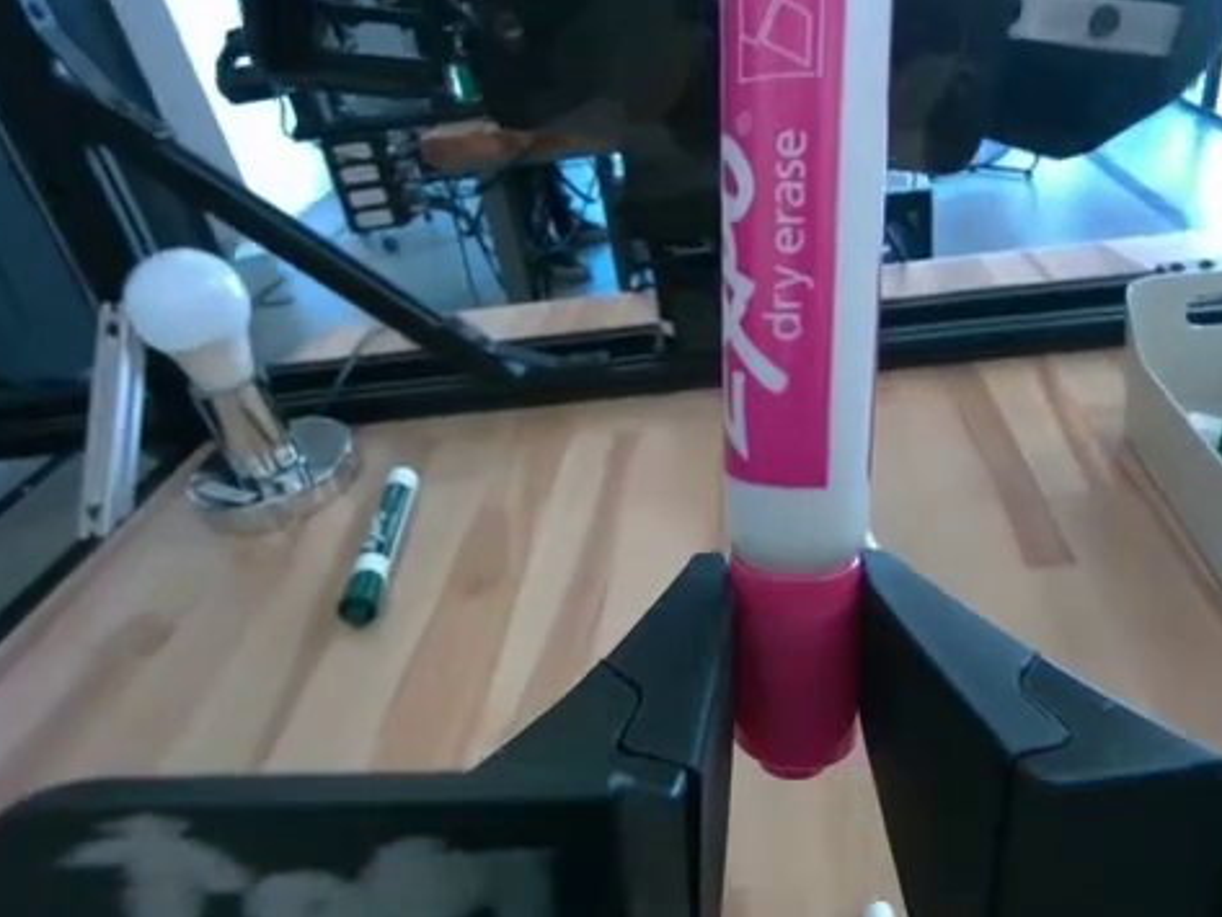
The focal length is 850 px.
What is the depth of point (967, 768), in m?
0.069
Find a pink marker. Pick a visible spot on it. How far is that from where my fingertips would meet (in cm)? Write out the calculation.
Where the fingertips would meet: pixel (808, 598), depth ≈ 10.9 cm
Pink marker: pixel (802, 42), depth ≈ 7.7 cm
Forward = object depth − fingertip depth = 7.7 − 10.9 = -3.2 cm
Right of the fingertips ≈ -0.4 cm
Down from the fingertips ≈ -5.6 cm
Distance = √(forward² + right² + down²) = √((-3.2)² + (-0.4)² + (-5.6)²) = 6.5 cm
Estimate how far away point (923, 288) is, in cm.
63.4
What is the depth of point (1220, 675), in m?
0.322
